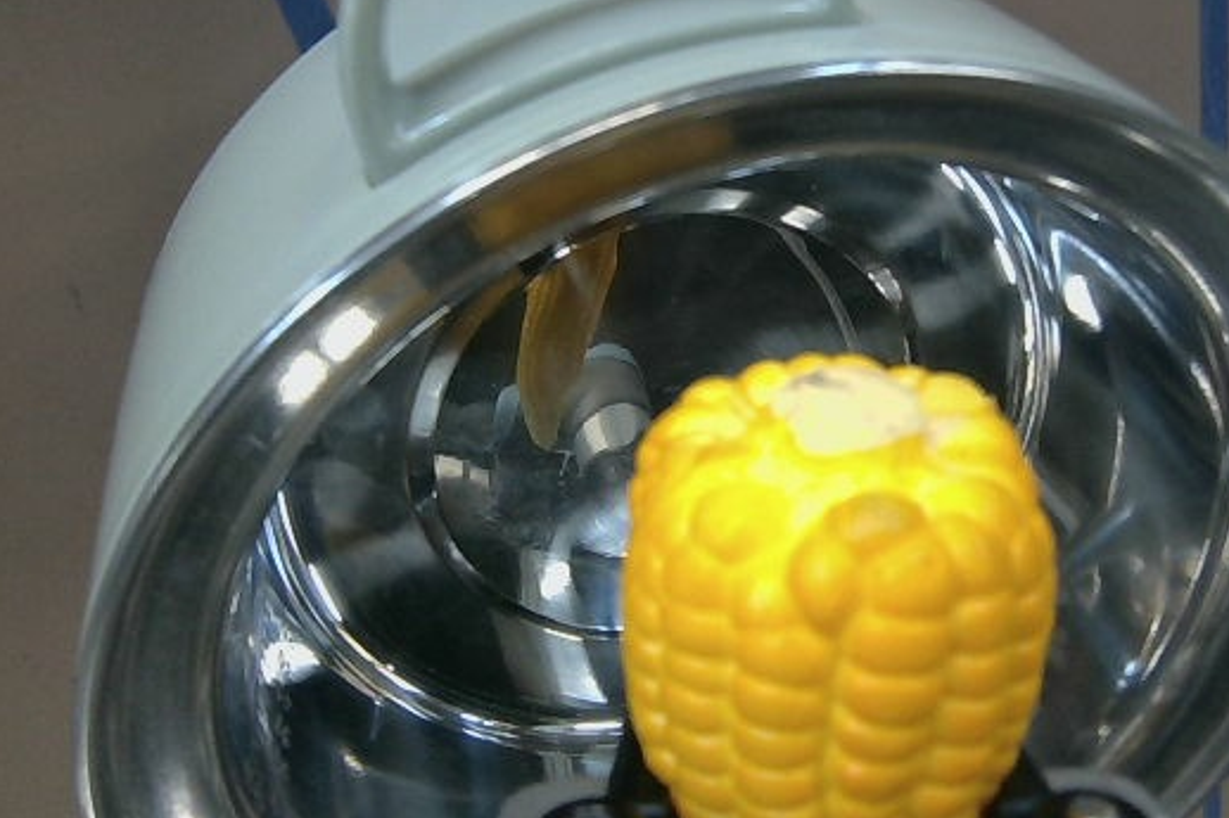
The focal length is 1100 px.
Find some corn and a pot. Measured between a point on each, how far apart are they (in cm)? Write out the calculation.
Corn: pixel (843, 558), depth ≈ 10.2 cm
Pot: pixel (354, 612), depth ≈ 26.6 cm
Offset across the image ≈ 11.1 cm
Depth offset = 26.6 - 10.2 = 16.4 cm
Straight-line distance = √(offset across the image² + depth offset²) = √(11.1² + 16.4²) = 19.8 cm
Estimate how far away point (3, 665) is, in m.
0.300
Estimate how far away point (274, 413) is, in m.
0.152
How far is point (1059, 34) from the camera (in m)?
0.308
